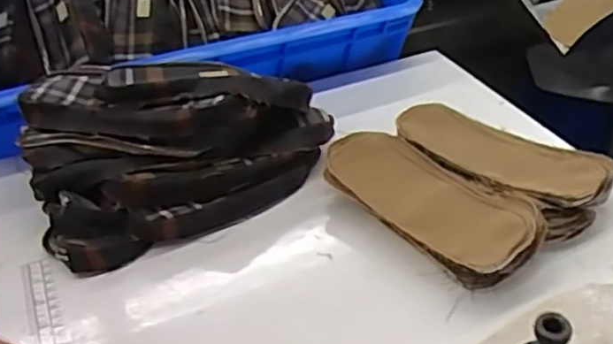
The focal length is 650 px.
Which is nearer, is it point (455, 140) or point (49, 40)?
point (455, 140)

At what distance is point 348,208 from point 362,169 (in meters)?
0.037

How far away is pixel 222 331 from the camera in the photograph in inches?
19.52

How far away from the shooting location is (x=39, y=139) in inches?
22.33

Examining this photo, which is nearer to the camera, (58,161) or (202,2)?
(58,161)

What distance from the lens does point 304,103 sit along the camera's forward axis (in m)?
0.608

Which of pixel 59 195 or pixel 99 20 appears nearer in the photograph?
pixel 59 195

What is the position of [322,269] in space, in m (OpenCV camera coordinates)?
(0.013, 0.078, 0.528)

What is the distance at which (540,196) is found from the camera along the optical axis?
0.517 meters

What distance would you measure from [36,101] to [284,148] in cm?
21.2

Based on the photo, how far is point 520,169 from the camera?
1.846 feet

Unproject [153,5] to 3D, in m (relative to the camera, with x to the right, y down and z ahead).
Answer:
(-0.178, -0.195, 0.784)

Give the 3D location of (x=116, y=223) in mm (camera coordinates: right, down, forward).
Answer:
(-152, 41, 544)

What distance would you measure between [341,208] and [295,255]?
68mm

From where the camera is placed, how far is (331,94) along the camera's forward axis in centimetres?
74.7

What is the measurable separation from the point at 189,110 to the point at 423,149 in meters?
0.205

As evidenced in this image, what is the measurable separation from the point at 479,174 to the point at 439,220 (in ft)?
0.232

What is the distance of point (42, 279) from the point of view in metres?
0.534

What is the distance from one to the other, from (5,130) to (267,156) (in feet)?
0.834

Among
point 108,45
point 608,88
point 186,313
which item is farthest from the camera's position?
point 608,88

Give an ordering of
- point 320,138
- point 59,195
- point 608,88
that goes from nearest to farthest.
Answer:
point 59,195
point 320,138
point 608,88

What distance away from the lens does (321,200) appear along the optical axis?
23.43 inches

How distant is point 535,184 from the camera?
1.775ft
